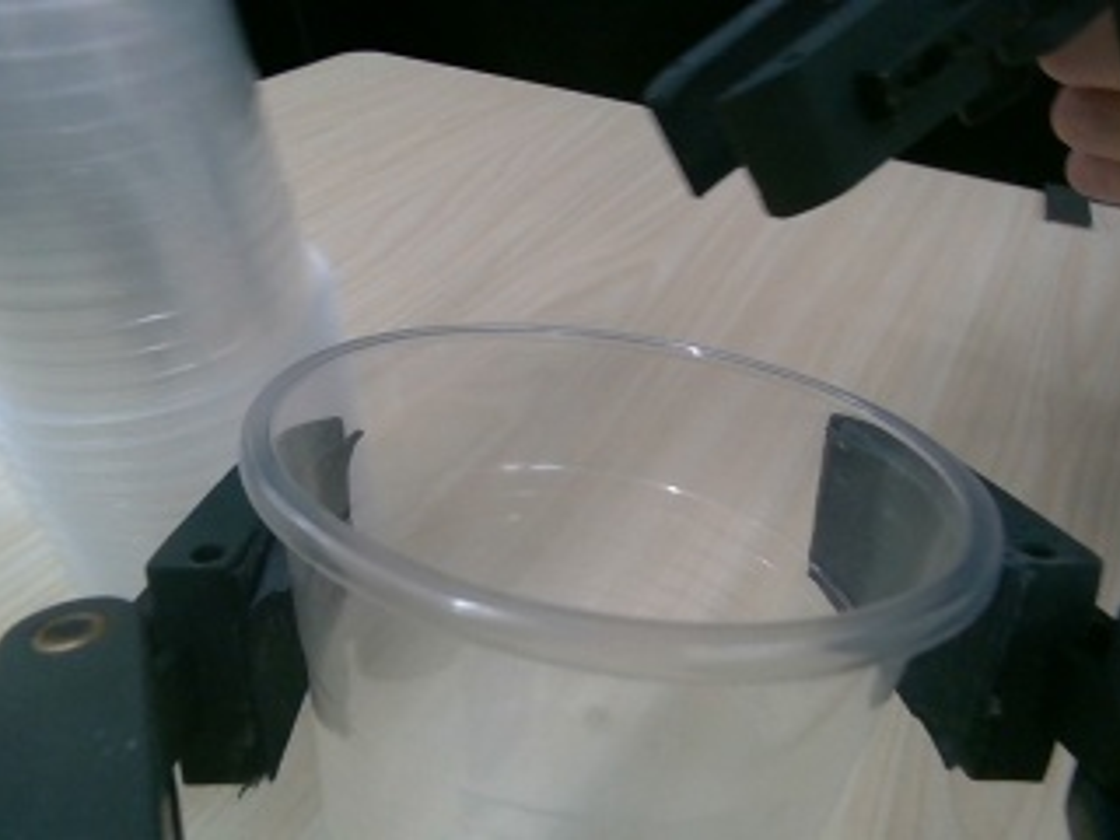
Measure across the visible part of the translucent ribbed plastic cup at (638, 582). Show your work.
Physical size: about 6.3 cm
Edge pixels: (295, 582), (992, 582)
Size in pixels = 992 - 295 = 697 px
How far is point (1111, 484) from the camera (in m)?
0.241
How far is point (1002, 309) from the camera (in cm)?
32.1
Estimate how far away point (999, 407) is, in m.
0.270
